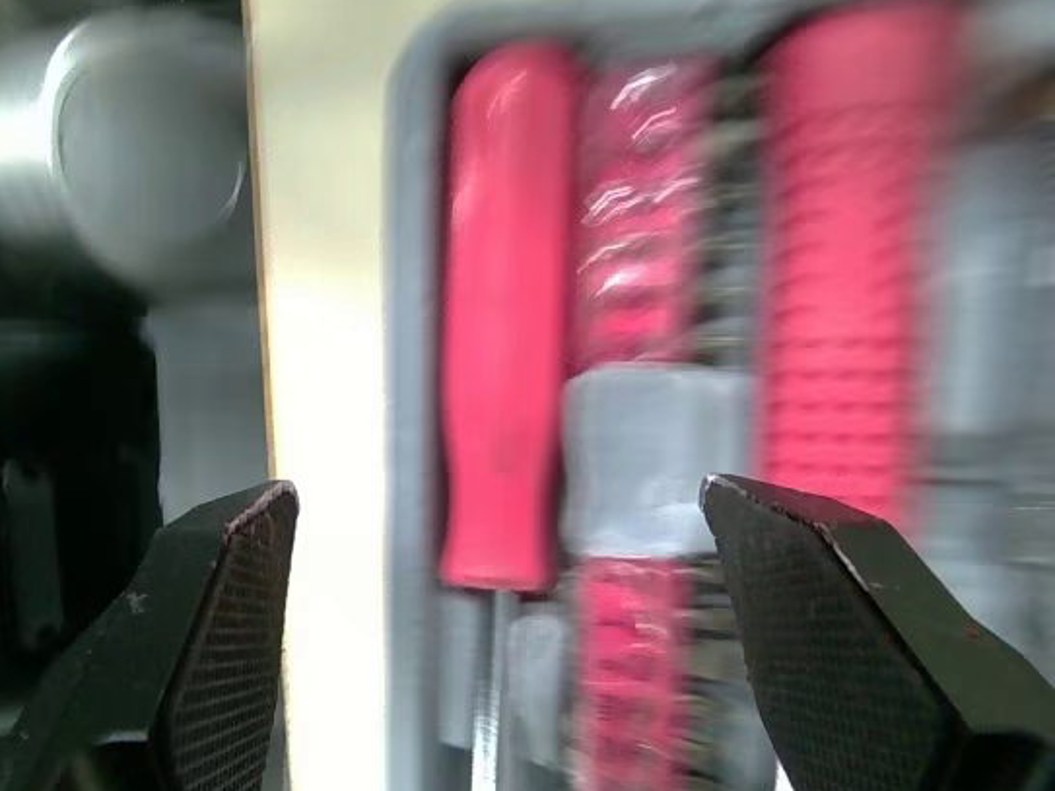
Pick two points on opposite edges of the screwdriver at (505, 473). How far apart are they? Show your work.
Actual span ≈ 2.0 cm
Edge pixels: (447, 471), (558, 476)
Span in pixels = √((558 − 447)² + (476 − 471)²) = 111 px
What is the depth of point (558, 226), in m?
0.13
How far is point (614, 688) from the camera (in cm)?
13.5
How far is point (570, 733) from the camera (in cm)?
13.8
